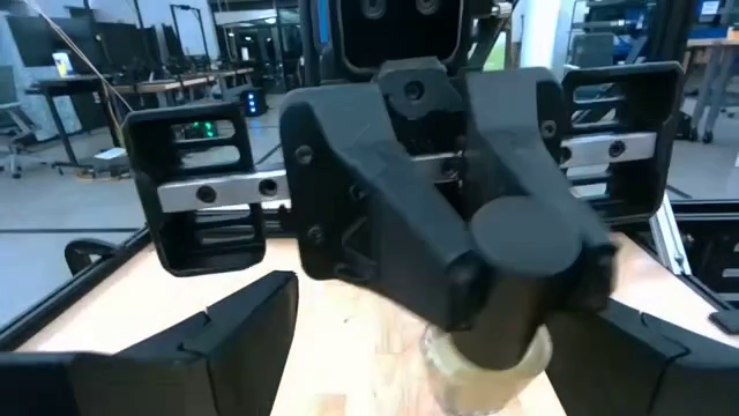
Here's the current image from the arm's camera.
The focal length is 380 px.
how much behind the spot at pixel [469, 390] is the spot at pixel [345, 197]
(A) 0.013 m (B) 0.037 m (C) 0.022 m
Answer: B
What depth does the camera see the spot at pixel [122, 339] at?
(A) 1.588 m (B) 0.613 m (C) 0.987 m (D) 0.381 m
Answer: D
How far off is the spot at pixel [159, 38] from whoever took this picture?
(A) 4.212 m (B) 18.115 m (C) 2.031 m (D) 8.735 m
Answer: A
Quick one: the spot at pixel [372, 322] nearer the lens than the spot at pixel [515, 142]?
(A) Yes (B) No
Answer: B
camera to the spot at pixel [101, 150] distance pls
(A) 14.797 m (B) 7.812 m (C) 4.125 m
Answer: C
